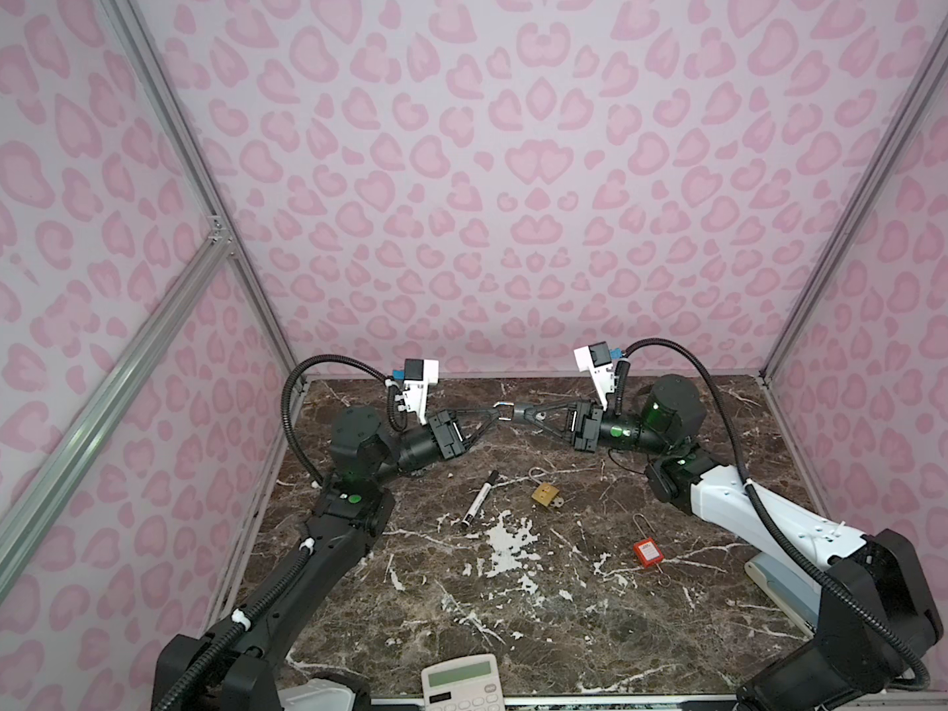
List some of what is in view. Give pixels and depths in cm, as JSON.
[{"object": "brass padlock", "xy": [546, 493], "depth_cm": 100.1}, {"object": "red padlock", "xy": [647, 551], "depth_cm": 92.0}]
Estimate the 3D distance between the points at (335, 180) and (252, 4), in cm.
25.4
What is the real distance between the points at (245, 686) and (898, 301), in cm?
110.3
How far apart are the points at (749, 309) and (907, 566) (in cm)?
79.7
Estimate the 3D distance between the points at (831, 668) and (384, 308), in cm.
99.7
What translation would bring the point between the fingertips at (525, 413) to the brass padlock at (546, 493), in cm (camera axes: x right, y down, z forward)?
5.2, 15.9, 30.1
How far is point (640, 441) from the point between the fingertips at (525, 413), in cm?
16.2
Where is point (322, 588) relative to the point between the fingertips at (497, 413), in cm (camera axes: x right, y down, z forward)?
-18.0, 18.6, -18.0
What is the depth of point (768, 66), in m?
0.780
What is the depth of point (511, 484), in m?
1.034
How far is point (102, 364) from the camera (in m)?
0.691
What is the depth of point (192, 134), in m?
0.834
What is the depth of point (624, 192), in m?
0.934
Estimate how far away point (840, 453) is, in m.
1.028
